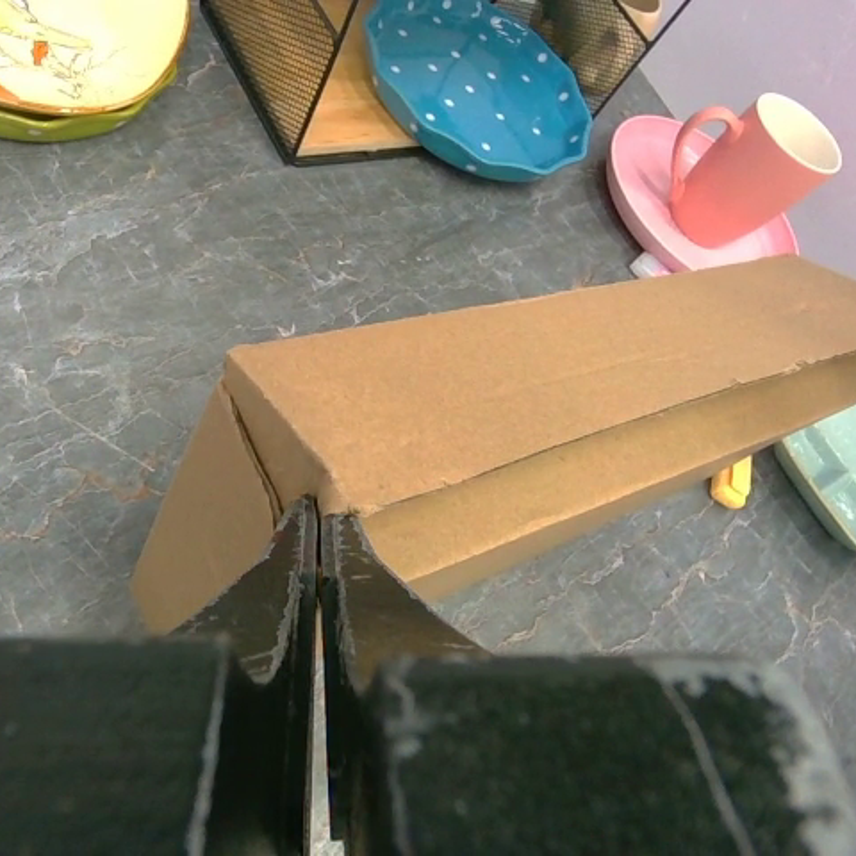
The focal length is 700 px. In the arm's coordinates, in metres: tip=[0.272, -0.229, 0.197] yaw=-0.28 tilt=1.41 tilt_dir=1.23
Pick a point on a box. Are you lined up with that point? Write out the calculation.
Box: pixel (484, 436)
Spot straight below the gripper: (321, 517)
Gap right in the picture ≈ 0.034 m
Gap up in the picture ≈ 0.019 m
Picture right, in the arm's axes = (cos(yaw), sin(yaw)) = (cos(-0.28), sin(-0.28)) = (0.961, -0.276)
Picture up, in the arm's axes = (-sin(yaw), cos(yaw)) = (0.276, 0.961)
Move = gap right · picture right + gap up · picture up = 0.034 · (0.961, -0.276) + 0.019 · (0.276, 0.961) = (0.038, 0.009) m
Goal = tip + move = (0.272, -0.229) + (0.038, 0.009) = (0.310, -0.220) m
Length of the move = √(0.038² + 0.009²) = 0.039 m
Lined up (within 0.02 m)? 0.039 ≥ 0.02, so no
